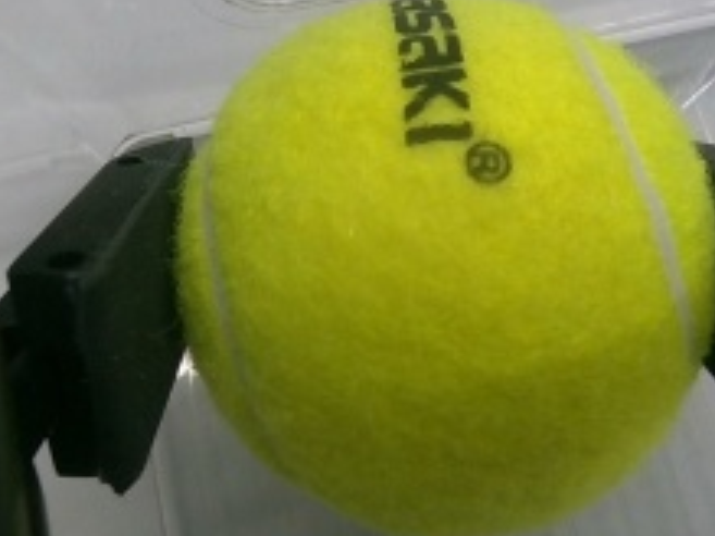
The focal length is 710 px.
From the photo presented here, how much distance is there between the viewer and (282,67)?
8.8 centimetres

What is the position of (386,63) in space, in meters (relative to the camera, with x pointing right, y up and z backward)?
(0.003, 0.024, -0.082)

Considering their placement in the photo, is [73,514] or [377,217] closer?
[377,217]

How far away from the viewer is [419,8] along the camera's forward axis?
0.088 m

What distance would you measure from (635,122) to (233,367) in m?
0.055

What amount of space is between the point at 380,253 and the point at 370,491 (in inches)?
1.14

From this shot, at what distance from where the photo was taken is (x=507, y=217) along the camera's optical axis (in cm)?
7.3

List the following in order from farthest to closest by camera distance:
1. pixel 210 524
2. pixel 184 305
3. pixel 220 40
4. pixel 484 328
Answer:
pixel 220 40 → pixel 210 524 → pixel 184 305 → pixel 484 328

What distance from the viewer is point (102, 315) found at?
77mm

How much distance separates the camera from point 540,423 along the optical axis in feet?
0.247

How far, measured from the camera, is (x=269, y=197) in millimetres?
80

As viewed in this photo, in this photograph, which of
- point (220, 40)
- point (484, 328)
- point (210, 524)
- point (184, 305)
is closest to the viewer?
point (484, 328)

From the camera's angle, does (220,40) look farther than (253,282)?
Yes

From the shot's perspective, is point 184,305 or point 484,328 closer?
point 484,328

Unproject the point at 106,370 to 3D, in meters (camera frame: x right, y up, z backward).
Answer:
(-0.027, -0.011, -0.079)

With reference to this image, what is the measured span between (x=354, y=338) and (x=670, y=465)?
8.4 centimetres

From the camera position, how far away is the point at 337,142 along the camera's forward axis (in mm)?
78

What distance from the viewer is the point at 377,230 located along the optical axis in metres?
0.074

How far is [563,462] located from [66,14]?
0.455ft

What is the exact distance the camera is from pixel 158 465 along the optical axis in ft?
0.428

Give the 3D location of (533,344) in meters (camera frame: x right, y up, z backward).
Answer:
(0.018, -0.008, -0.073)

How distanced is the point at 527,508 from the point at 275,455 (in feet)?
0.100

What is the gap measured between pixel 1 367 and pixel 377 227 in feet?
0.132
